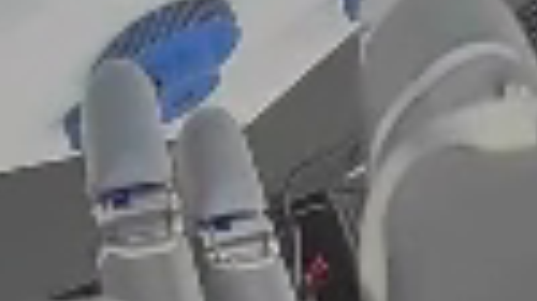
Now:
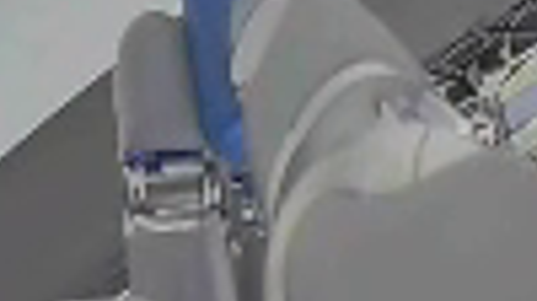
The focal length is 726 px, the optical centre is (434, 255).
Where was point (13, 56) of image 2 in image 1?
out of view
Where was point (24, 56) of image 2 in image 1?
out of view
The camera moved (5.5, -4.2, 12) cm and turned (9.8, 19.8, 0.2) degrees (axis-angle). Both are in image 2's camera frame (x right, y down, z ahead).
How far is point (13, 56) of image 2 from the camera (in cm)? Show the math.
In image 1: out of view, so can't triangulate
Depth by eye ≈ 18.6 cm
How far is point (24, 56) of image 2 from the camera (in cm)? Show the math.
In image 1: out of view, so can't triangulate
Depth by eye ≈ 19.0 cm
